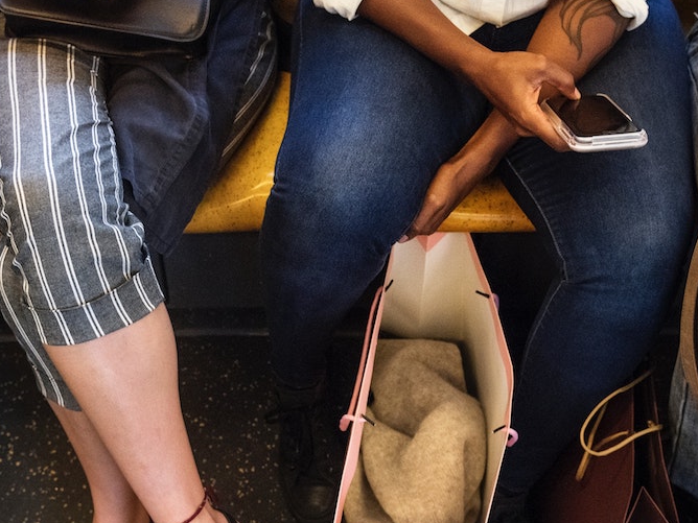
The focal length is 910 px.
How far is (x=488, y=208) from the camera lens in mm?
1356

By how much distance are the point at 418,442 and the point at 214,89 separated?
587 mm

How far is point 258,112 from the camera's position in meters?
1.43

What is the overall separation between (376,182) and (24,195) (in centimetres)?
45

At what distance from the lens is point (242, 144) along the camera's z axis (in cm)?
144

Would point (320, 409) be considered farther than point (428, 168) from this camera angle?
Yes

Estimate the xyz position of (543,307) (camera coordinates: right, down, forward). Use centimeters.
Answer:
(27, 6, 126)

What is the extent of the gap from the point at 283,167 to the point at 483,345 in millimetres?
385

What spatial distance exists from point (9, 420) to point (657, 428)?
1158mm

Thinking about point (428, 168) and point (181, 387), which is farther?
point (181, 387)

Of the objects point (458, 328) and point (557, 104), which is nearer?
point (557, 104)

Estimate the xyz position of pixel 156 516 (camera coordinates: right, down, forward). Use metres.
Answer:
(-0.27, 0.35, 1.25)

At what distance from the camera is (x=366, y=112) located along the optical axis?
1.23 metres

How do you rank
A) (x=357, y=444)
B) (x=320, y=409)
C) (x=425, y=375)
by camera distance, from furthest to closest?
(x=320, y=409)
(x=425, y=375)
(x=357, y=444)

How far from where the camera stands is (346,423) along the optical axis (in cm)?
118

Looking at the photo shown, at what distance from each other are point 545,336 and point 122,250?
58 cm

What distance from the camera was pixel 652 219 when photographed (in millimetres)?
1197

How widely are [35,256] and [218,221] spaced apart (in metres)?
0.34

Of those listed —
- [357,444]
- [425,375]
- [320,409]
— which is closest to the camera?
[357,444]

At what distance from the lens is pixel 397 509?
4.05ft

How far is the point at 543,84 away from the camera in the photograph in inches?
46.2

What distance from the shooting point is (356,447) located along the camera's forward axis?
115 cm

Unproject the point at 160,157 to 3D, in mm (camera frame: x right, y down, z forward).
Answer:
(-256, -142, 1232)
